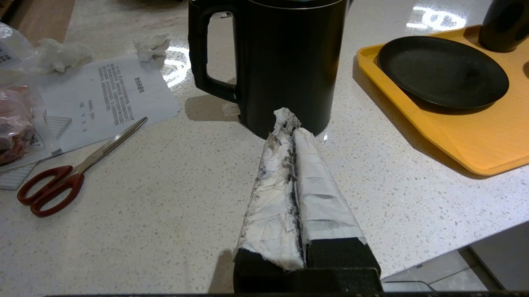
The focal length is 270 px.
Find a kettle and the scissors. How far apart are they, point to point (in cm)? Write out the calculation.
Kettle: pixel (287, 30), depth ≈ 25.9 cm
Scissors: pixel (68, 178), depth ≈ 33.7 cm
Gap across the image ≈ 30.9 cm
Depth gap = 33.7 - 25.9 = 7.8 cm
Straight-line distance = √(gap across the image² + depth gap²) = √(30.9² + 7.8²) = 31.9 cm
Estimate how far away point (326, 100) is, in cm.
34.6
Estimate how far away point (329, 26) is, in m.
0.266
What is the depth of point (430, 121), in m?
0.362
